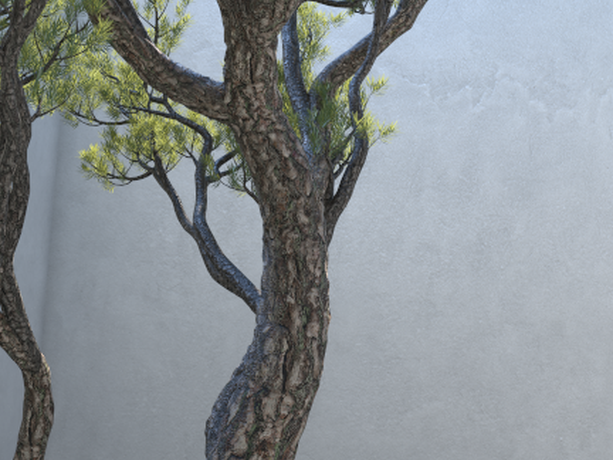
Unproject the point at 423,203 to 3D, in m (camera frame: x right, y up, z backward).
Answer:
(0.48, 0.11, -5.12)

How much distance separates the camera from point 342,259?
5.17m

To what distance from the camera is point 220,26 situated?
211 inches

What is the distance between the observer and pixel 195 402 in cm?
525

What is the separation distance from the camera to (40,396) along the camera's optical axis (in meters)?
2.18

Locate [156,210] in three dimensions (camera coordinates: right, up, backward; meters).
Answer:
(-0.64, 0.08, -5.35)

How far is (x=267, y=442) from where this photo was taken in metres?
2.13

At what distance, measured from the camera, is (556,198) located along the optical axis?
501cm

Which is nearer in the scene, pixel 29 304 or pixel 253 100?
pixel 253 100

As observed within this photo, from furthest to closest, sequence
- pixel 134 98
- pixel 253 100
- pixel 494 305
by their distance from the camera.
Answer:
pixel 494 305 → pixel 134 98 → pixel 253 100

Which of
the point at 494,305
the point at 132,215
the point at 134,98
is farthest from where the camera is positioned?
the point at 132,215

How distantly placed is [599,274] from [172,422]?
186cm

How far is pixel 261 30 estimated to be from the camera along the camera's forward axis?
216 cm

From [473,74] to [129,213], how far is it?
5.13ft

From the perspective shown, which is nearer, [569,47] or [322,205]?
[322,205]

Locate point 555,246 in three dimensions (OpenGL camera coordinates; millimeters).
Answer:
(991, -65, -4996)

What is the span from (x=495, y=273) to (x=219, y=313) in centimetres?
116

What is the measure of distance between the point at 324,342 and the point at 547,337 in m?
2.90

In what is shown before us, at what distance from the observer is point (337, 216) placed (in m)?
2.40

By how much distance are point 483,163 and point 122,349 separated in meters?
1.71

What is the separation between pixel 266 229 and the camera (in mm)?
2292

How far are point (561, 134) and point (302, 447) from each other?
165 cm

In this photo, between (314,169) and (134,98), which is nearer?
(314,169)
